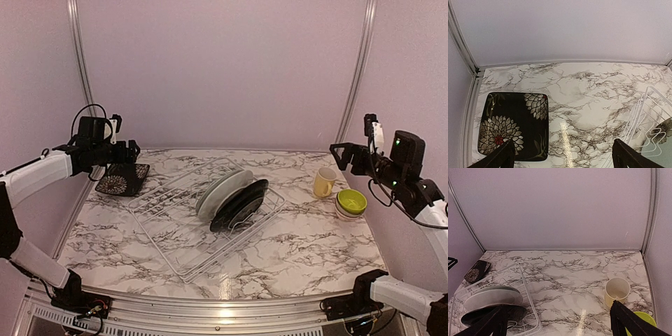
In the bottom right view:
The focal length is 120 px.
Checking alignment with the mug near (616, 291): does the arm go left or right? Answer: Right.
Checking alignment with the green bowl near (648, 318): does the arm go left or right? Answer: Right.
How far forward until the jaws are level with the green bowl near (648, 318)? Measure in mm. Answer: Approx. 62 millimetres.
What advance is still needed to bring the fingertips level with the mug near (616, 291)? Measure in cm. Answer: Approx. 20.9 centimetres.
